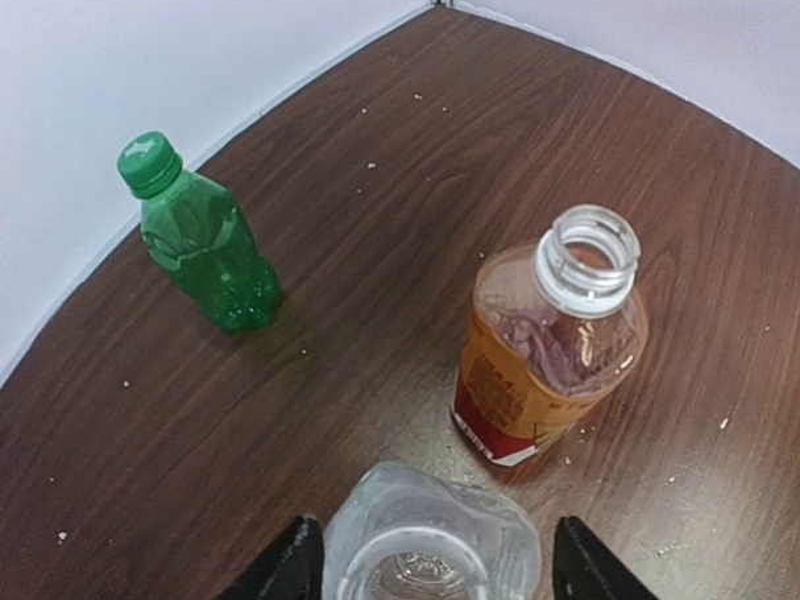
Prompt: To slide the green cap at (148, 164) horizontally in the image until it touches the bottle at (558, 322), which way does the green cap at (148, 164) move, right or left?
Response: right

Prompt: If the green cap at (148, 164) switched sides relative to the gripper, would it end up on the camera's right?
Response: yes

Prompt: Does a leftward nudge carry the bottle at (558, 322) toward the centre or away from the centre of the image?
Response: toward the centre

